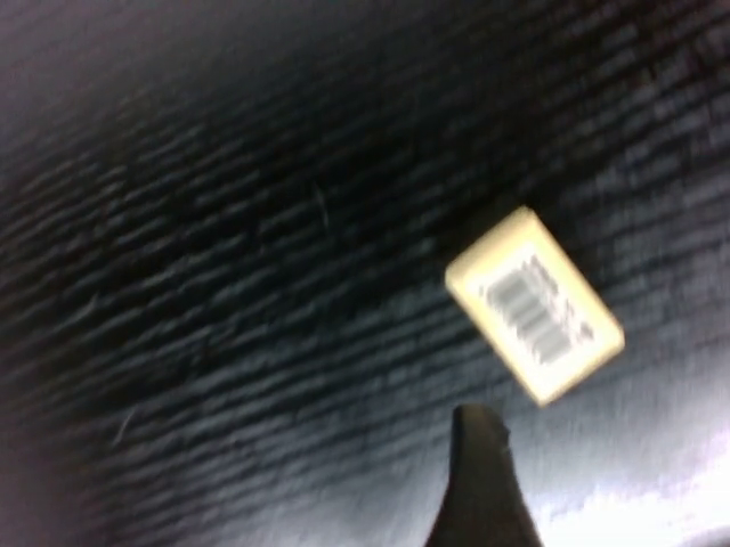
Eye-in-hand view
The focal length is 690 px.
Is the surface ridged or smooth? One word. Ridged
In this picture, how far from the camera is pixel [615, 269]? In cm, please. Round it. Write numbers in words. fifteen centimetres
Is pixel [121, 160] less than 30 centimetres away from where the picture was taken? yes
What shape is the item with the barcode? It is a rectangular block.
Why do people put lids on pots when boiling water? A lid traps heat so the water boils faster.
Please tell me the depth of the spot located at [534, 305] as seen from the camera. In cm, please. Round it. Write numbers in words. fifteen centimetres
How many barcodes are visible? Just one
